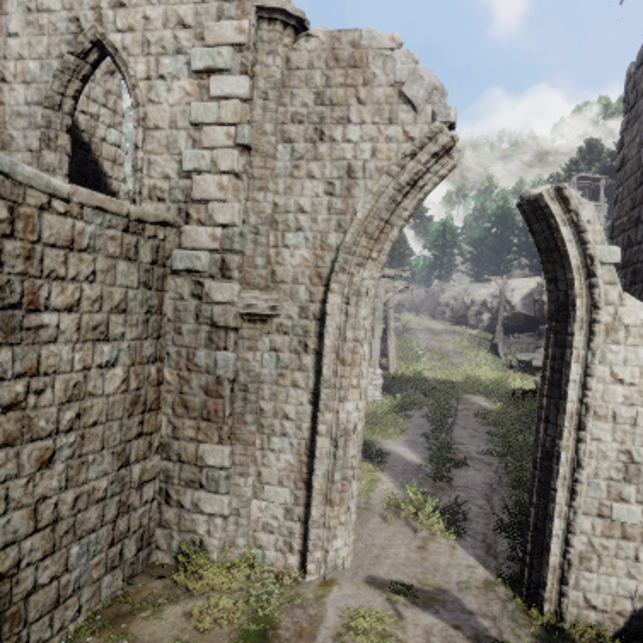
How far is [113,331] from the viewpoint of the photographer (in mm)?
8352

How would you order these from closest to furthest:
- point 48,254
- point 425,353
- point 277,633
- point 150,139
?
point 48,254
point 277,633
point 150,139
point 425,353

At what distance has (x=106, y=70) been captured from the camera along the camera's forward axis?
14.2 metres

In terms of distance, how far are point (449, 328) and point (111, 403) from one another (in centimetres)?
4062

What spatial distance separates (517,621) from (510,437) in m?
9.53

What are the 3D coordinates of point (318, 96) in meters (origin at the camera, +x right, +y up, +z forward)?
(-0.05, 3.76, 9.47)

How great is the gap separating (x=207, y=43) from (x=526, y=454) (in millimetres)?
13446

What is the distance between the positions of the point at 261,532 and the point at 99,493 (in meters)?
2.97

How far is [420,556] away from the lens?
10.0m

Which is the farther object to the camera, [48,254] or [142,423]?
[142,423]

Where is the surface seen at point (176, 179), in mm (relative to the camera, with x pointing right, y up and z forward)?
(-2513, 2421, 9706)

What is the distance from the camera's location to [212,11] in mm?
9533

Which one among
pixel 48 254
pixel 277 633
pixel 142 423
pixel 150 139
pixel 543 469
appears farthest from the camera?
pixel 150 139

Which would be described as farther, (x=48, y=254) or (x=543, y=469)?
(x=543, y=469)

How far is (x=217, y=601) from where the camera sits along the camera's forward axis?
27.8 ft

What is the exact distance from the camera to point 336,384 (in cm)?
918

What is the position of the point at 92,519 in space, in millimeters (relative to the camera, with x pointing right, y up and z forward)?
(-3451, -3009, 8120)

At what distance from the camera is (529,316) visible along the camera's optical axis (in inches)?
1620

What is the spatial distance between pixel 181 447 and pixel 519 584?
6262 mm

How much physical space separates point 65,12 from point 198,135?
3578 millimetres

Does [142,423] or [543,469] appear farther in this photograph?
[142,423]

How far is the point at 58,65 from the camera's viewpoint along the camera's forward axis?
10281 millimetres

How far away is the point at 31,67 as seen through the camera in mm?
10573
